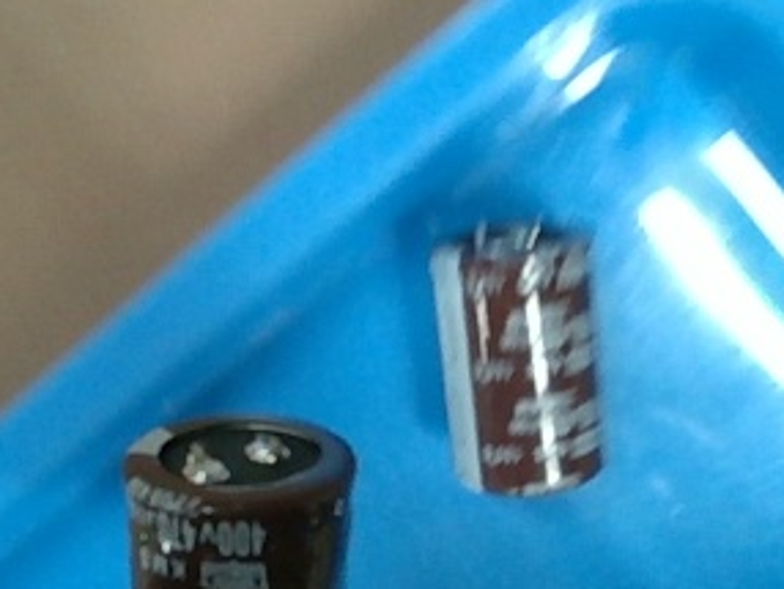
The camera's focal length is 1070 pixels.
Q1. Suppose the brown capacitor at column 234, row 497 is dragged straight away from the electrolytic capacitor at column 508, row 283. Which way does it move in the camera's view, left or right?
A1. left

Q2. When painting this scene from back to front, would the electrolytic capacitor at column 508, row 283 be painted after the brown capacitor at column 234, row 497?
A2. no

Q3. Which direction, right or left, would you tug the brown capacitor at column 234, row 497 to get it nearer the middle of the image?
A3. right

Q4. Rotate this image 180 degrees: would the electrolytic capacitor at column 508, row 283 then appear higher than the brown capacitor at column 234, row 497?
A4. no

